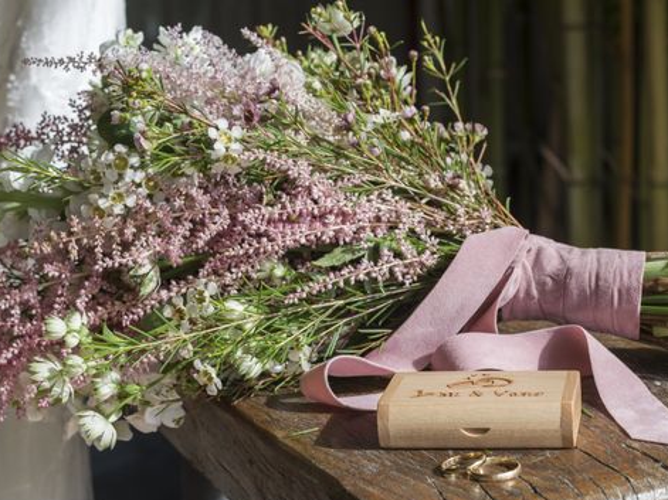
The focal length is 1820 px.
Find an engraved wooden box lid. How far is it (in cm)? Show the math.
Pixel: (481, 410)
Edge pixels: (377, 412), (580, 407)
Size in pixels = √((580 - 377)² + (412 - 407)²) = 203 px
Real size ≈ 8.7 cm
Depth = focal length × real size / size in pixels = 1820 × 8.7 / 203 = 78.0 cm
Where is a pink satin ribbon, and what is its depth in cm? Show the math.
Pixel: (522, 295)
Edge pixels: (312, 368), (638, 332)
Size in pixels = √((638 - 312)² + (368 - 332)²) = 328 px
Real size ≈ 15.8 cm
Depth = focal length × real size / size in pixels = 1820 × 15.8 / 328 = 87.7 cm
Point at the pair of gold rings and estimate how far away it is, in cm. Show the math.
Pixel: (481, 466)
Edge pixels: (437, 466), (521, 469)
Size in pixels = √((521 - 437)² + (469 - 466)²) = 84 px
Real size ≈ 3.5 cm
Depth = focal length × real size / size in pixels = 1820 × 3.5 / 84 = 75.8 cm
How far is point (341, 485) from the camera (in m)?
0.746
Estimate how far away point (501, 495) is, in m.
0.732
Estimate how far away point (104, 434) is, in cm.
82.6
